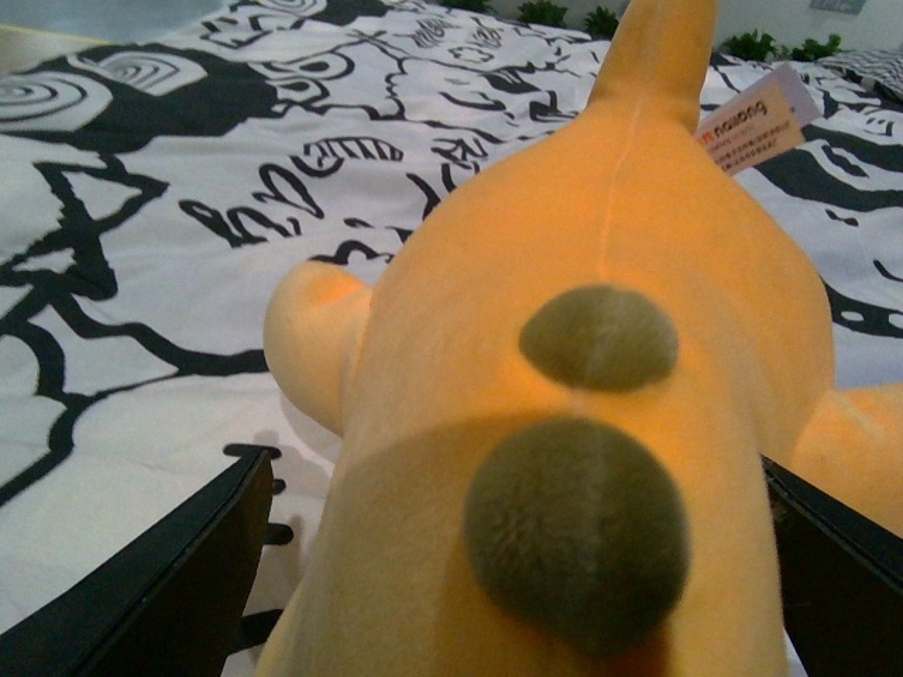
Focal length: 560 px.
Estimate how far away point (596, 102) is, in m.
0.169
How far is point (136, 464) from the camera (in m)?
0.185
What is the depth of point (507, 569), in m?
0.063
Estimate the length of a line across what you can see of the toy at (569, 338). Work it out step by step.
Actual size ≈ 15.5 cm
Edge pixels: (265, 338), (831, 338)
Size in the image = 831 - 265 = 566 px
